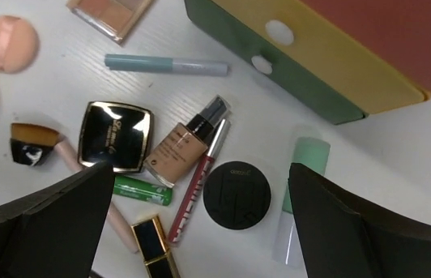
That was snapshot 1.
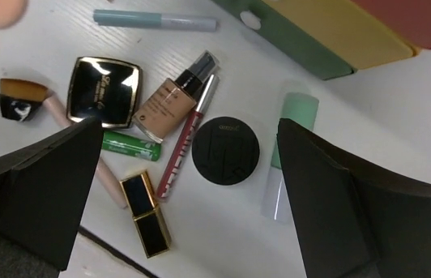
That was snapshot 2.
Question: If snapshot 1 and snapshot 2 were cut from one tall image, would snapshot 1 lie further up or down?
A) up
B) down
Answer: A) up

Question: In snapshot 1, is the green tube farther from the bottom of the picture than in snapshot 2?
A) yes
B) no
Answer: B) no

